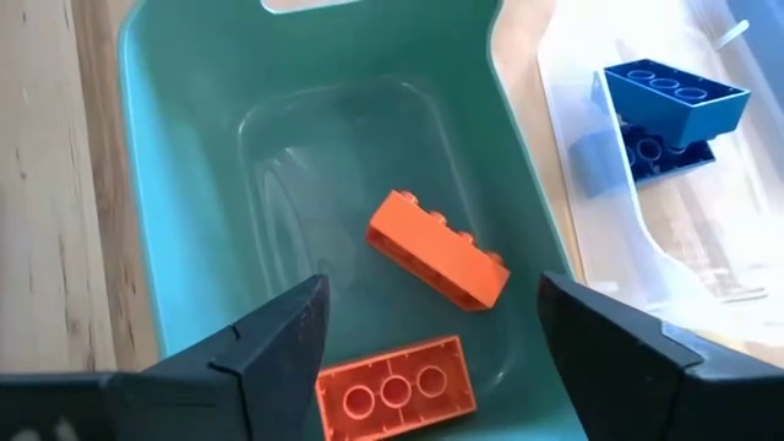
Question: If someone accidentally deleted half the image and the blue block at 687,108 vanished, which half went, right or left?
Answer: right

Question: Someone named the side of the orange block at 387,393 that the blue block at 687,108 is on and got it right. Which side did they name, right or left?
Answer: right

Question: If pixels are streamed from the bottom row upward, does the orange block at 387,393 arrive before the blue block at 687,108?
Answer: yes

